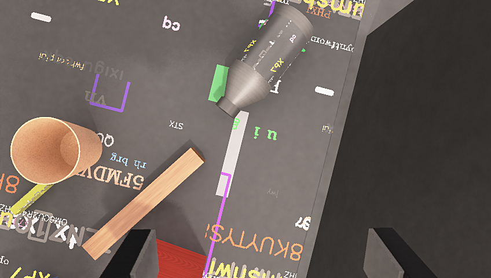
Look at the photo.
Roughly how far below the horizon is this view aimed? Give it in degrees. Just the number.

88

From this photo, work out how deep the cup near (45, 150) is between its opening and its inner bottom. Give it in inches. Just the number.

2.9

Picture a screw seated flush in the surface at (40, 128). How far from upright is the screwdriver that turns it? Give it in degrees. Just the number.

83

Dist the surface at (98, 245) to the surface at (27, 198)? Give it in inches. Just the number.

4.3

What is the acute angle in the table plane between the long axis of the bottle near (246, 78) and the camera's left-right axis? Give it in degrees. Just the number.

52

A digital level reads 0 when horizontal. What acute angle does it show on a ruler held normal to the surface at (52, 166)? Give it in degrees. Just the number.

7

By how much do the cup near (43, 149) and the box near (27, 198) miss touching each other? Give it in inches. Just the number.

1.2

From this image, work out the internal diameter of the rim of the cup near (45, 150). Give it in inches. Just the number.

2.8

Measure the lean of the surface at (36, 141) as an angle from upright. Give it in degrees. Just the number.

7

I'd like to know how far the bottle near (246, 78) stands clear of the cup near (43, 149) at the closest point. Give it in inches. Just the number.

6.1

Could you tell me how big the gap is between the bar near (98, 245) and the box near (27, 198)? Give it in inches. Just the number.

3.4

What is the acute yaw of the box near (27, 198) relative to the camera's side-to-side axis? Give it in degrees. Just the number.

42

